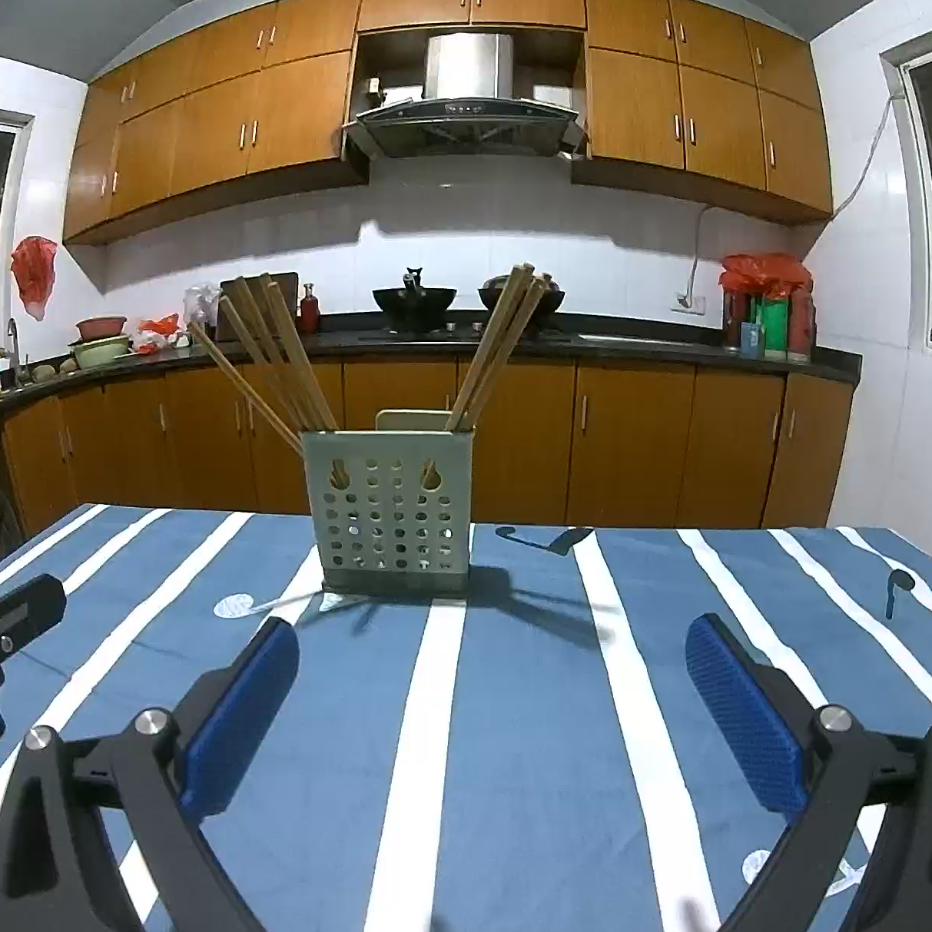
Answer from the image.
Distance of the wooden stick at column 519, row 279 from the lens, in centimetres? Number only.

26.1

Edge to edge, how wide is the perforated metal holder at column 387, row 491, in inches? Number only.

5.1

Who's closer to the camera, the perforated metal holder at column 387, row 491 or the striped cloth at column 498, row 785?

striped cloth

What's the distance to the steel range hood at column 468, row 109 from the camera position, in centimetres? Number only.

125.3

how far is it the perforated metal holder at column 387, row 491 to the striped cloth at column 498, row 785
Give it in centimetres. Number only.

22.4

